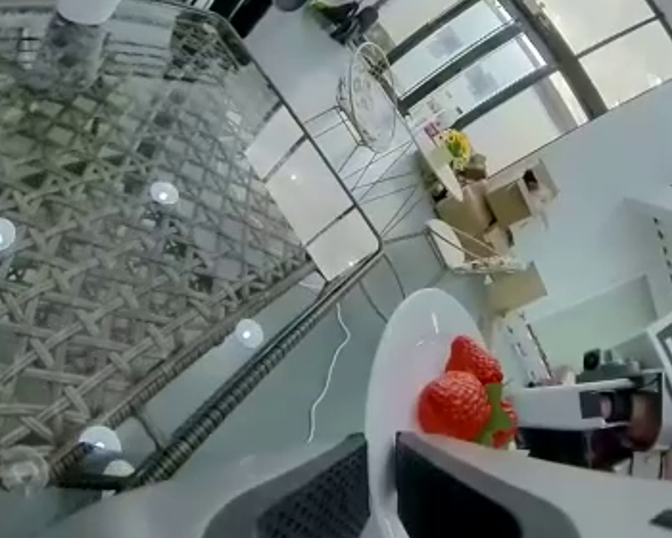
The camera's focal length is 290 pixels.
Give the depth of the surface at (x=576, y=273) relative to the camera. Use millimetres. Roughly 3340 millimetres from the viewpoint.
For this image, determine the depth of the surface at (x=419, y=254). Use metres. 2.335 metres, roughly.
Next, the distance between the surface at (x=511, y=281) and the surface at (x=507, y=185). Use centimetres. It comes to 154.0 centimetres.
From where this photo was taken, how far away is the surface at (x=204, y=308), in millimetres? I'd say 260 millimetres.
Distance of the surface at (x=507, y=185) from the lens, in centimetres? It's 303.2 centimetres away.
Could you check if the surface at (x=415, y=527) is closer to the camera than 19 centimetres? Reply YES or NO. YES
